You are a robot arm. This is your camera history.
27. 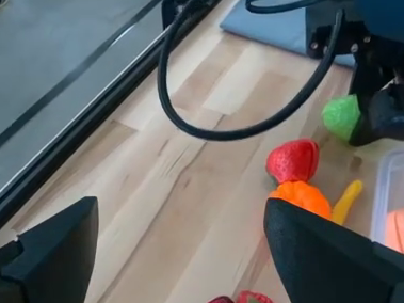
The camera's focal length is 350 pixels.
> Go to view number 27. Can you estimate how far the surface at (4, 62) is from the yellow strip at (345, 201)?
Roughly 2217 millimeters.
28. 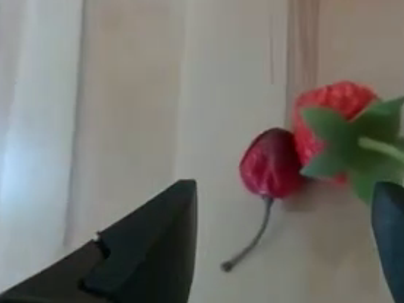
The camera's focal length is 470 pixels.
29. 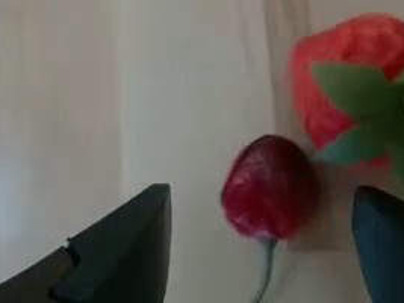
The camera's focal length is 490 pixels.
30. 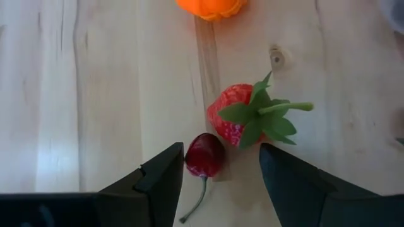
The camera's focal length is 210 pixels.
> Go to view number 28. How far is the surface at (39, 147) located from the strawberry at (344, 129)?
Somewhere around 142 millimeters.
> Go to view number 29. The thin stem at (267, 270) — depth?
The depth is 122 millimeters.
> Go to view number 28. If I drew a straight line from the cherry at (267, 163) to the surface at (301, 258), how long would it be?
Around 36 millimeters, point to point.
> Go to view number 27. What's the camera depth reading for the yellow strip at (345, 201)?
It's 330 millimeters away.
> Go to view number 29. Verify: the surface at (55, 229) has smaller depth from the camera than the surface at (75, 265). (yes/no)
no
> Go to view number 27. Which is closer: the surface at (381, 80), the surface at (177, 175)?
The surface at (381, 80), it seems.
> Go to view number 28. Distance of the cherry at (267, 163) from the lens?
I'd estimate 155 millimeters.
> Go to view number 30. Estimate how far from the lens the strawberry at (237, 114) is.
93 millimeters or so.
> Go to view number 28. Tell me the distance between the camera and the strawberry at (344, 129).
About 132 millimeters.
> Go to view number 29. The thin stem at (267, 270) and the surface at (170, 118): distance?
About 47 millimeters.
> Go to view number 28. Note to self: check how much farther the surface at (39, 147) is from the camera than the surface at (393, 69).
The surface at (39, 147) is farther by 61 millimeters.
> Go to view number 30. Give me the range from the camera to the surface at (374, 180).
Estimated at 100 millimeters.
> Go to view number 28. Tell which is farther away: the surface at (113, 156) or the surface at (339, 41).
The more distant is the surface at (113, 156).
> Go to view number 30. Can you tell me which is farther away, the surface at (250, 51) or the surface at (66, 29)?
The surface at (66, 29) is further.
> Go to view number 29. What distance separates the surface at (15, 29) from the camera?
Around 155 millimeters.
